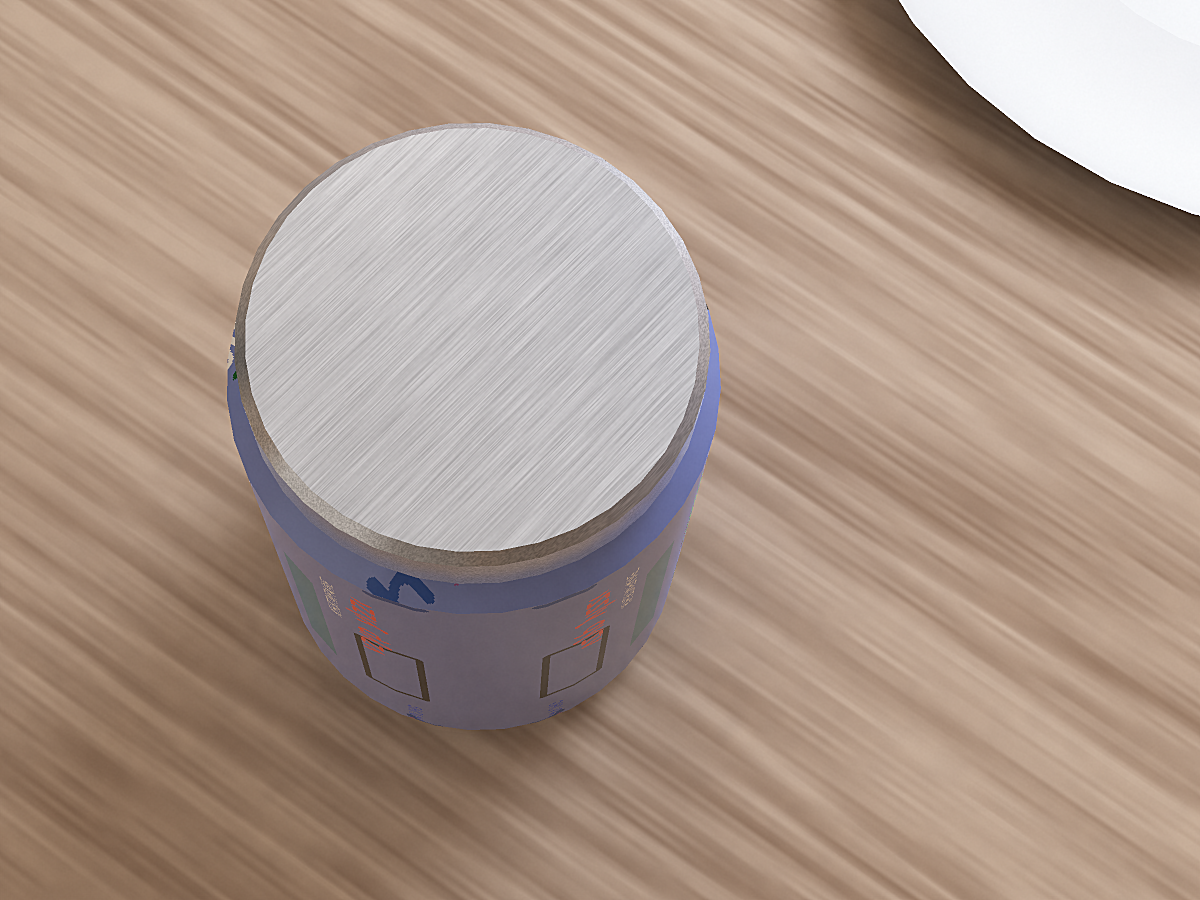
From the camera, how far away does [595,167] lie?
0.369 m

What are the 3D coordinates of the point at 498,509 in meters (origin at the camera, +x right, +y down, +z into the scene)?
(-0.017, 0.010, 0.349)

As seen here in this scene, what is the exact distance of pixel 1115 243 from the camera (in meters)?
0.513

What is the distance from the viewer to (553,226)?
365 millimetres

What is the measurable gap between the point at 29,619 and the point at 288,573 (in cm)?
8.8

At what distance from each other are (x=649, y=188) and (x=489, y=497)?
180 millimetres

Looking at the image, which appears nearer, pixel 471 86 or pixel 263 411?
pixel 263 411

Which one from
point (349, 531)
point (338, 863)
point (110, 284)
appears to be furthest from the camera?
point (110, 284)

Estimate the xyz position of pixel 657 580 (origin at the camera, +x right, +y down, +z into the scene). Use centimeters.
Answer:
(1.1, 2.5, 41.3)

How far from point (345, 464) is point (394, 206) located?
0.153 feet

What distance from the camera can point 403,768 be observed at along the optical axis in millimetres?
467

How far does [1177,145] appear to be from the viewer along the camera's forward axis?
1.667ft

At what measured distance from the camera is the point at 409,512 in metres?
0.348

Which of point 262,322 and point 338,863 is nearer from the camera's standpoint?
point 262,322

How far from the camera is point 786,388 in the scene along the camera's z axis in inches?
19.60

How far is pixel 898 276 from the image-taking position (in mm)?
508

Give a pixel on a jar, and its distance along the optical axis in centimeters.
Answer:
[475, 417], 35.3 centimeters

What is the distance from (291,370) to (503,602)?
2.08 inches
